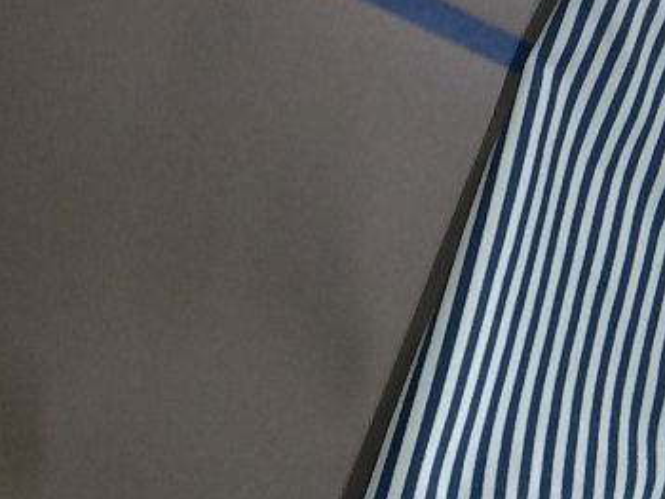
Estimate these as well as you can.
Q: Let me know the depth of the point at (2, 207). Answer in a sentence.
A: The depth of the point at (2, 207) is 0.201 meters.
Q: How far into the scene is the point at (470, 46), counting from the camera? Answer in a sentence.
A: The distance from the camera to the point at (470, 46) is 0.232 meters.
Q: What is the distance between the point at (437, 215) and the point at (470, 46), measured point to point? Answer in a sentence.
A: As the crow flies, the point at (437, 215) to the point at (470, 46) is 0.046 meters.
Q: Quick one: depth of the point at (299, 14)? Answer in a sentence.
A: From where the picture was taken, the point at (299, 14) is about 0.221 meters away.
Q: Along the viewing direction, how far away is the point at (141, 29)? Answer in a sentence.
A: By my estimate, the point at (141, 29) is 0.211 meters from the camera.
Q: Can you tell me which is farther away, the point at (437, 215) or the point at (25, 454)? Answer in a sentence.
A: In this photo, of the point at (437, 215) and the point at (25, 454), the more distant one is the point at (437, 215).
Q: Estimate how far from the lens the point at (612, 184) is. Answer in a sentence.
A: From the viewpoint of this photo, the point at (612, 184) is 0.244 meters away.
